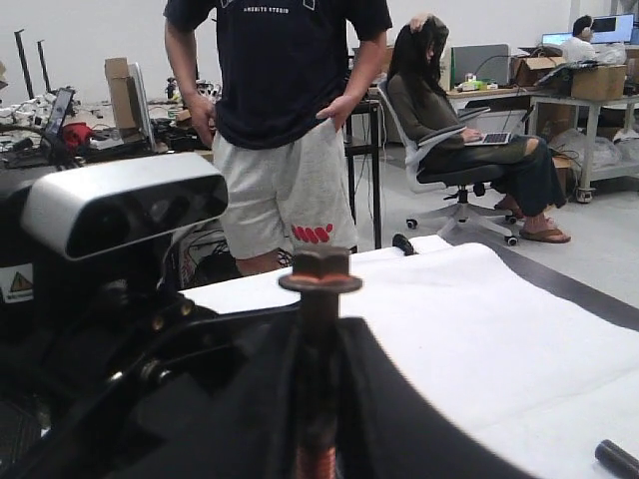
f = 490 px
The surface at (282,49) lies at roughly 51.0 in from the camera.
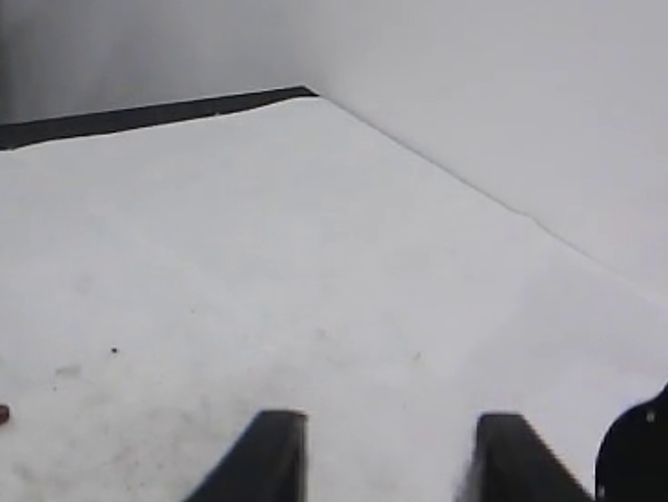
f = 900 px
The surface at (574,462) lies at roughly 22.4 in from the camera.
